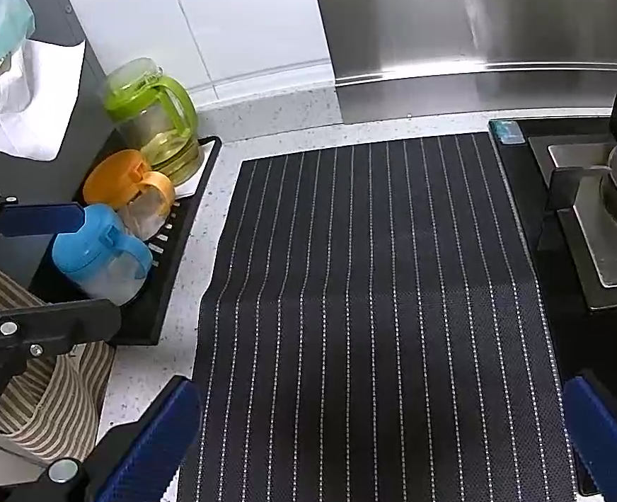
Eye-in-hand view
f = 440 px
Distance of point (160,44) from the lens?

18.7 inches.

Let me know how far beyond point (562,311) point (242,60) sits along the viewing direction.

7.2 inches.

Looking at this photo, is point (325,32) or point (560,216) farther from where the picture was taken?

Point (325,32).

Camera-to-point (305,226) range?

17.4 inches.

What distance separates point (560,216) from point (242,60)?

15.5 inches.

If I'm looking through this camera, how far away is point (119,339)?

16.1 inches.

